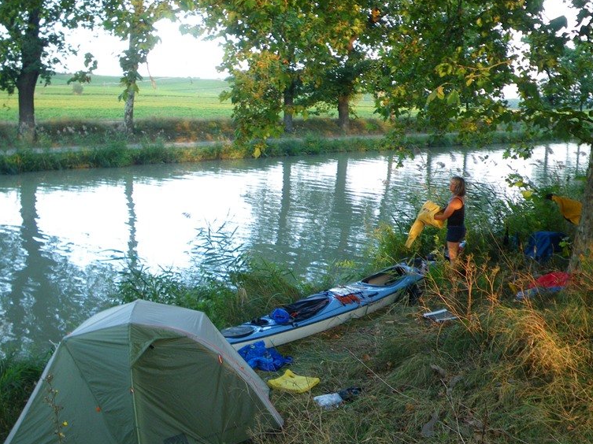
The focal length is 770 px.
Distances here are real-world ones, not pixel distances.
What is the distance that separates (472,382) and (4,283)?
29.1ft

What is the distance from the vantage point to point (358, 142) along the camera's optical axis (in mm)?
35652

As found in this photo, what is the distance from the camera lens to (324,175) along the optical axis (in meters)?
25.6

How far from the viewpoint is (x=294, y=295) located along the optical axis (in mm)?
9125

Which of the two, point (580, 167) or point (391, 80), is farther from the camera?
point (580, 167)

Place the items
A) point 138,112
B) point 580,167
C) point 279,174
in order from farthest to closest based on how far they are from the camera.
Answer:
1. point 138,112
2. point 279,174
3. point 580,167

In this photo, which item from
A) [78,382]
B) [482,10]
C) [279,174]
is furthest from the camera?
[279,174]

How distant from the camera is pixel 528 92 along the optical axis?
6488 mm

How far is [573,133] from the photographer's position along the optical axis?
6.66m

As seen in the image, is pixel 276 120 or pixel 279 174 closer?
pixel 276 120

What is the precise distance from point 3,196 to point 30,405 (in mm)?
16167

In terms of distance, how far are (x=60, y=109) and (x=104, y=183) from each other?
75.4ft

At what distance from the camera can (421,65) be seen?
24.9ft

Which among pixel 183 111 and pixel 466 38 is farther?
pixel 183 111

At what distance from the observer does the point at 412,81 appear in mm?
7518

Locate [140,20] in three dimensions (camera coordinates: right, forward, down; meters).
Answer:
(-1.21, 5.91, -1.56)

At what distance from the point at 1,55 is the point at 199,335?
2.68 meters

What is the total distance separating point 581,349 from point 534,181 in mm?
14783

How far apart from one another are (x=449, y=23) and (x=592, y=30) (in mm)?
1880

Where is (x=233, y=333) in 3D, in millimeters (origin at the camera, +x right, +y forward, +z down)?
(-600, 7372, 1060)

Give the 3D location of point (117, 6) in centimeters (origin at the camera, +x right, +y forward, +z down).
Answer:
(-147, 626, -177)

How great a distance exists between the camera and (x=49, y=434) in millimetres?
5076

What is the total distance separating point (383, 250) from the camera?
34.9 ft
